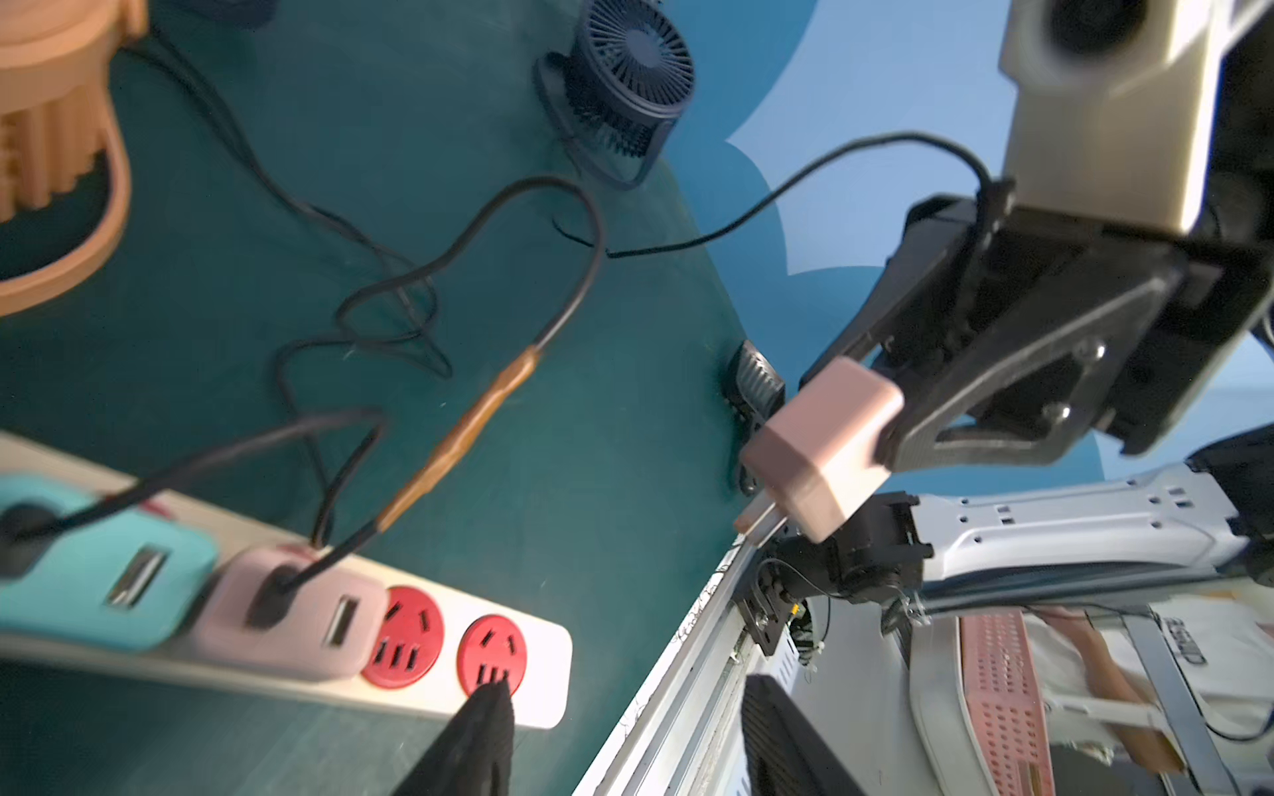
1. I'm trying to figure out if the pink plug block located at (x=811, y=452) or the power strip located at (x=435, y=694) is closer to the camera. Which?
The pink plug block
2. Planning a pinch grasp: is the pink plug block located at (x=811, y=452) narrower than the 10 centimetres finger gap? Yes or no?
Yes
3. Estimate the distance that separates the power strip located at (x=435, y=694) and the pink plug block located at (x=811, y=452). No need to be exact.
7 inches
